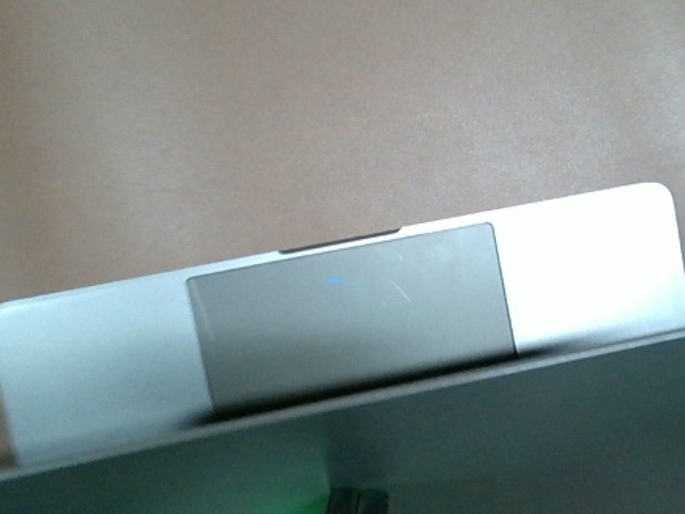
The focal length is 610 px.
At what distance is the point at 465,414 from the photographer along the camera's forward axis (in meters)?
0.148

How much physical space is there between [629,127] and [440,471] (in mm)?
196

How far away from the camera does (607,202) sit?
0.882 ft

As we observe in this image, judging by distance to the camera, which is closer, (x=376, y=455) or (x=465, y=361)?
(x=376, y=455)

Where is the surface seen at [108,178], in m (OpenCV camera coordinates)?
(-0.101, -0.033, 0.275)

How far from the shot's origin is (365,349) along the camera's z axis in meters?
0.266

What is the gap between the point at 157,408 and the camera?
0.265 meters

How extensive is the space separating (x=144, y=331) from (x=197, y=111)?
9.8 centimetres

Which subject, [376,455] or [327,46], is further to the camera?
[327,46]

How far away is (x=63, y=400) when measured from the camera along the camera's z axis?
26.6 centimetres

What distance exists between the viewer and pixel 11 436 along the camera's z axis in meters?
0.270

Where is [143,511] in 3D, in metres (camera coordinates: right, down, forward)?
(-0.051, 0.065, 0.155)

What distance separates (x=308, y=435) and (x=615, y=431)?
3.30 inches

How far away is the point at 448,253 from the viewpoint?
26.8 centimetres

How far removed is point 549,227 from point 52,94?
225mm

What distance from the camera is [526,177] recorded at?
27.3cm

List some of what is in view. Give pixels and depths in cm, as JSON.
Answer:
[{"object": "lid", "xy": [549, 464], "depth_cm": 16.2}, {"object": "trackpad", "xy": [346, 316], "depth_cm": 26.6}]
